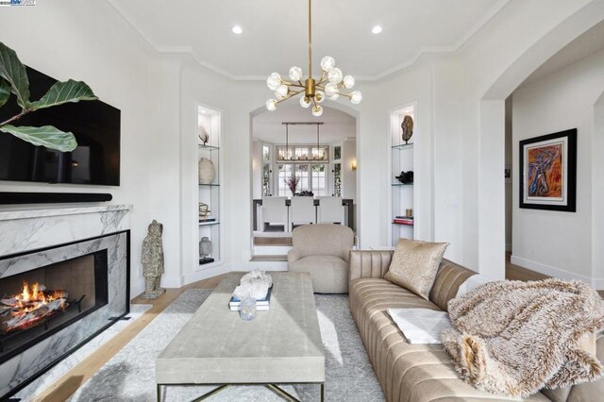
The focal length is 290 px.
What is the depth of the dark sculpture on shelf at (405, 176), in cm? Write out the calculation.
Edge pixels: (395, 177), (413, 177)
True span ~ 28.4 cm
Span in the image = 413 - 395 = 18 px
Distance from the camera = focal length * true span / span in the image = 290 * 28.4 / 18 = 457.6 cm
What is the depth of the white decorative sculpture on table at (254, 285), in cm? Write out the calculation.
Edge pixels: (236, 286), (271, 286)
True span ~ 26.0 cm
Span in the image = 271 - 236 = 35 px
Distance from the camera = focal length * true span / span in the image = 290 * 26.0 / 35 = 215.4 cm
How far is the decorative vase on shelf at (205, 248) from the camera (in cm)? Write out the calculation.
Edge pixels: (205, 236), (205, 258)
True span ~ 33.0 cm
Span in the image = 258 - 236 = 22 px
Distance from the camera = focal length * true span / span in the image = 290 * 33.0 / 22 = 435.0 cm
